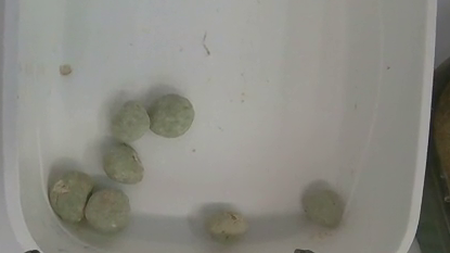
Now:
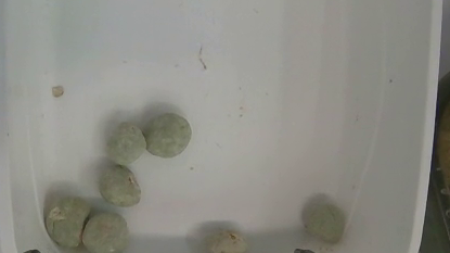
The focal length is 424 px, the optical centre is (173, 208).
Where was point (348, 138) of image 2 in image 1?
[347, 126]
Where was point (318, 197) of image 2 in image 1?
[317, 183]
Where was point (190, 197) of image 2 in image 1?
[192, 177]
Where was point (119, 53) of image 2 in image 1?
[126, 36]
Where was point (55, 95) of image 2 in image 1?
[63, 73]
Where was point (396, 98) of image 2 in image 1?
[394, 83]
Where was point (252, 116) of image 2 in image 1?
[253, 101]
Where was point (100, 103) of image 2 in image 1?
[106, 83]
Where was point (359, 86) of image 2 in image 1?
[358, 75]
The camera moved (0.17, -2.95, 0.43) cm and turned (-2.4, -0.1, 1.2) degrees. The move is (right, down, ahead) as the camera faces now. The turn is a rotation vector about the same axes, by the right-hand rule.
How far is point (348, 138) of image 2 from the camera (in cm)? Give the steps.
In image 1: (347, 126)
Lens distortion: small
Corrected for the turn = (347, 126) rotated by (2.4, 0.1, -1.2) degrees = (348, 104)
Shift in y = 104 - 138 = -34 px
Pixels from centre = 104 - 208 = -104 px
Depth = (focal length * move down - pixels from centre * move ahead) / shift = (424 * (-2.95) - (-104) * 0.43) / (-34) = (-1250.8 - (-44.72)) / (-34) = -1206.08 / (-34) = 35.5 cm
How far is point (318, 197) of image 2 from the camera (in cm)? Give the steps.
In image 1: (317, 183)
Lens distortion: small
Corrected for the turn = (317, 183) rotated by (2.4, 0.1, -1.2) degrees = (318, 162)
Shift in y = 162 - 197 = -35 px
Pixels from centre = 162 - 208 = -46 px
Depth = (focal length * move down - pixels from centre * move ahead) / shift = (424 * (-2.95) - (-46) * 0.43) / (-35) = (-1250.8 - (-19.78)) / (-35) = -1231.02 / (-35) = 35.2 cm
